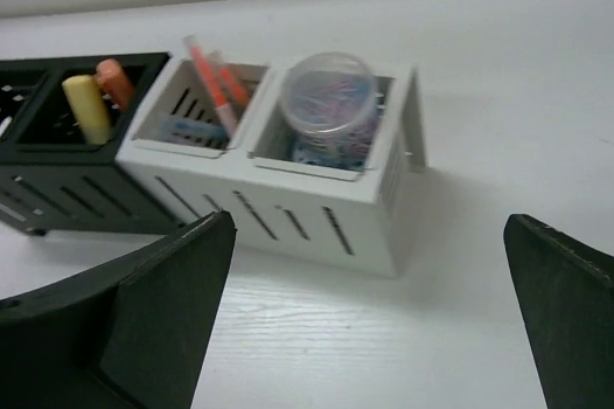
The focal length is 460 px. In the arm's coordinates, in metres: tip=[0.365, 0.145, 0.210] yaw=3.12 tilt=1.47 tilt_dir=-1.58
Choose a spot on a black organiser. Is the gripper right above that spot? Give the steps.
Black organiser: pixel (60, 181)
Spot straight below the gripper: (419, 363)
Gap right in the picture ≈ -0.243 m
Gap up in the picture ≈ 0.108 m
Picture right, in the arm's axes = (cos(yaw), sin(yaw)) = (cos(3.12), sin(3.12)) = (-1.000, 0.022)
Picture up, in the arm's axes = (-sin(yaw), cos(yaw)) = (-0.022, -1.000)
Move = gap right × picture right + gap up × picture up = -0.243 × (-1.000, 0.022) + 0.108 × (-0.022, -1.000) = (0.241, -0.113) m
Goal = tip + move = (0.365, 0.145) + (0.241, -0.113) = (0.606, 0.032) m
Distance to move = √(0.241² + (-0.113)²) = 0.266 m
Lined up (within 0.02 m)? 0.266 ≥ 0.02, so no
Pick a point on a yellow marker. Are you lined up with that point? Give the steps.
Yellow marker: pixel (81, 88)
Spot straight below the gripper: (419, 363)
Gap right in the picture ≈ -0.239 m
Gap up in the picture ≈ 0.180 m
Picture right, in the arm's axes = (cos(yaw), sin(yaw)) = (cos(3.12), sin(3.12)) = (-1.000, 0.022)
Picture up, in the arm's axes = (-sin(yaw), cos(yaw)) = (-0.022, -1.000)
Move = gap right × picture right + gap up × picture up = -0.239 × (-1.000, 0.022) + 0.180 × (-0.022, -1.000) = (0.235, -0.185) m
Goal = tip + move = (0.365, 0.145) + (0.235, -0.185) = (0.600, -0.040) m
Distance to move = √(0.235² + (-0.185)²) = 0.299 m
Lined up (within 0.02 m)? 0.299 ≥ 0.02, so no
